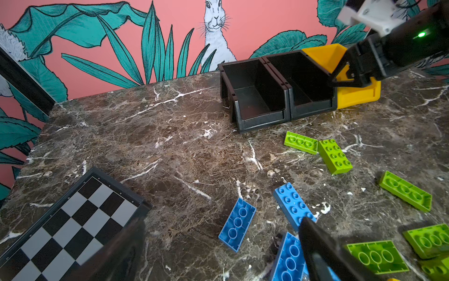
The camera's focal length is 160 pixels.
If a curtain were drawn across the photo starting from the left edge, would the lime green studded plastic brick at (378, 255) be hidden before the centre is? no
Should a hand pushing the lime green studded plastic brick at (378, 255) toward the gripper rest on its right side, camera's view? yes
